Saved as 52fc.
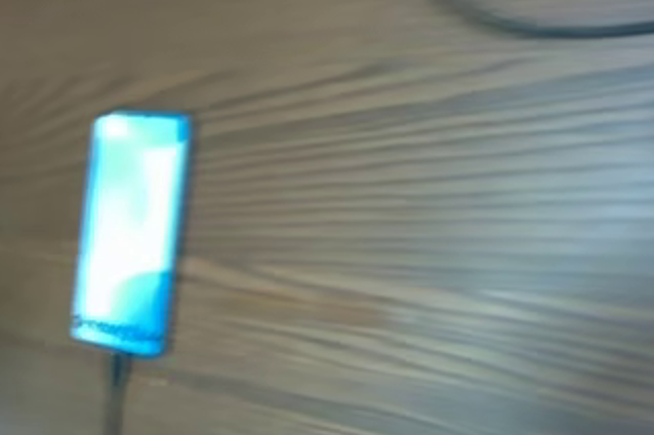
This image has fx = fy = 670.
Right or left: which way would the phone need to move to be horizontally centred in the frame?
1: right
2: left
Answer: 1
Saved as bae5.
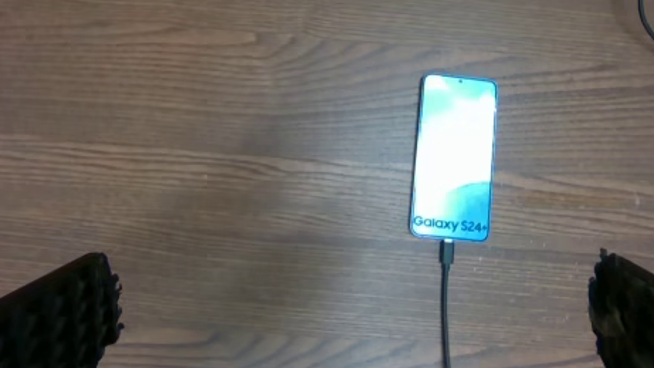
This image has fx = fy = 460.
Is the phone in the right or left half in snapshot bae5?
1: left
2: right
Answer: 2
